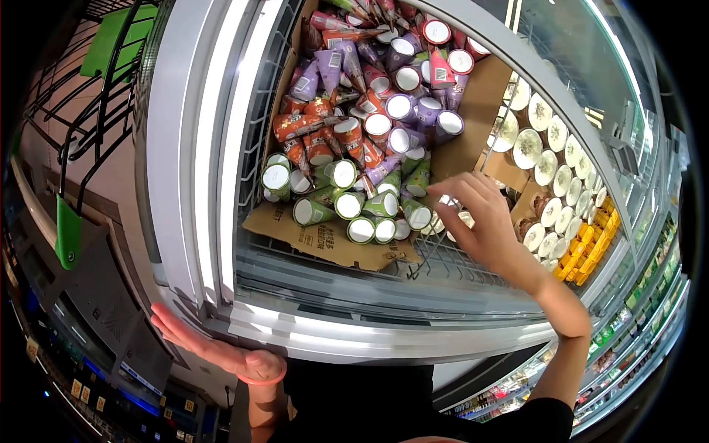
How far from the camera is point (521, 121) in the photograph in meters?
0.402

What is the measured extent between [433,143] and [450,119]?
0.353ft

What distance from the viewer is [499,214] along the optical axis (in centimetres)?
18.9

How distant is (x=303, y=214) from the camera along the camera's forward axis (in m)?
0.471

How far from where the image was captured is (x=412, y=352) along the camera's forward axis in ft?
0.813

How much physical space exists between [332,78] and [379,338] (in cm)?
46.6

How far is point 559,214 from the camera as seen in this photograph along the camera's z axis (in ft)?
1.654

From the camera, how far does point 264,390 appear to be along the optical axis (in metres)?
0.219

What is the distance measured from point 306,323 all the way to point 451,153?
0.430 meters

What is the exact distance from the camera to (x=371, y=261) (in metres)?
0.457

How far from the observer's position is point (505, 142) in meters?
0.394

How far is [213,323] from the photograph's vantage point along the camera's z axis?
194 mm

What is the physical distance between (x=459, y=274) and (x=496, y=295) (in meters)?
0.190

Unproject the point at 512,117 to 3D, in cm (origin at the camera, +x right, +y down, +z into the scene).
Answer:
(35.1, -22.4, 36.1)

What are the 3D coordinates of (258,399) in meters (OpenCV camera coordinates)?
(-0.131, 0.255, 0.229)

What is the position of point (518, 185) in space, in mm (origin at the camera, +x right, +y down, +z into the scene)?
(503, -107, 540)

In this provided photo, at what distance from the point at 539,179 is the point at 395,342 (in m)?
0.555

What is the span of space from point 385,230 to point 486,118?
1.059 feet
